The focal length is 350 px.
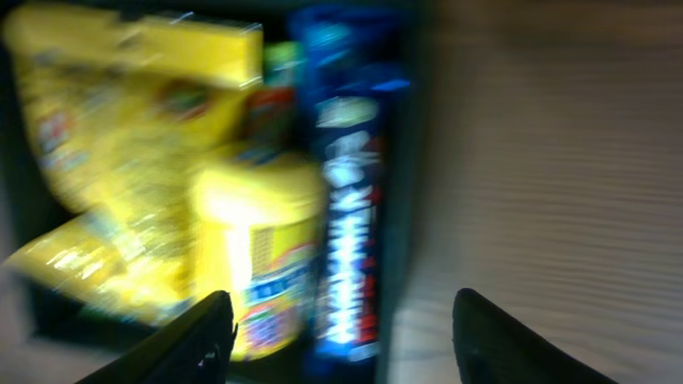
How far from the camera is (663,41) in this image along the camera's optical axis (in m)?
0.16

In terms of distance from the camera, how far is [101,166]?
151mm

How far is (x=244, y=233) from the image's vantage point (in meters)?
0.14

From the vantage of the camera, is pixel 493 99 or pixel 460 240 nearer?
pixel 493 99

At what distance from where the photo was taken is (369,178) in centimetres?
14.2

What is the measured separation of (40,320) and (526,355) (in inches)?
9.43

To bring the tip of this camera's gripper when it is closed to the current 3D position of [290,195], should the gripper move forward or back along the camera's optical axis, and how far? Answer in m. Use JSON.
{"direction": "forward", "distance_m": 0.044}

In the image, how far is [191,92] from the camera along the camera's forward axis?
160 millimetres

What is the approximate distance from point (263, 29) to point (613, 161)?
0.19m

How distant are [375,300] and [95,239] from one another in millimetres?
148

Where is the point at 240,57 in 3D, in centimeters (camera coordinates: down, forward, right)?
(-6.1, 15.7, -4.4)

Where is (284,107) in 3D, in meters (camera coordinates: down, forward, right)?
(-0.044, 0.182, -0.028)

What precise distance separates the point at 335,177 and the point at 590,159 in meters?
0.14

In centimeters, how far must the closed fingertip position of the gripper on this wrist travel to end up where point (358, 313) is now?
6.7

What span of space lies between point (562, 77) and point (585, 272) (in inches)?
4.30

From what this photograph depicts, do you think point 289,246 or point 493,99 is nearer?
point 289,246

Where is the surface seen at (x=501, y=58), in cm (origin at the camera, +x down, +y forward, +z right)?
(-6.8, 17.7, 8.4)

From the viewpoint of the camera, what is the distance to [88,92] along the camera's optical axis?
15.7cm

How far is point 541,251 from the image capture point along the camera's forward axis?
197 mm

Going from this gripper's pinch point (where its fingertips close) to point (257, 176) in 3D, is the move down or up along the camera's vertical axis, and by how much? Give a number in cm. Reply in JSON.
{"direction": "up", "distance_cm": 4.0}

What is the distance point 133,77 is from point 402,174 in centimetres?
14.6

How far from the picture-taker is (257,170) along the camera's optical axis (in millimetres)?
139

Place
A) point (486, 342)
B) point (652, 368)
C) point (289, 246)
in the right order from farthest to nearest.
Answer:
point (652, 368), point (289, 246), point (486, 342)

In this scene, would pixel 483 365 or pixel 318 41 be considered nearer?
pixel 483 365

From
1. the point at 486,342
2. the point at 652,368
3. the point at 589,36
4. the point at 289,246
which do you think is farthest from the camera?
the point at 652,368

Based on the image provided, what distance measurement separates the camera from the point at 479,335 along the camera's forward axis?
7.6 cm

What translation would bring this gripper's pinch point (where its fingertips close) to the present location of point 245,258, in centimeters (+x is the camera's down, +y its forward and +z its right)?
(-0.7, 4.5, -3.7)
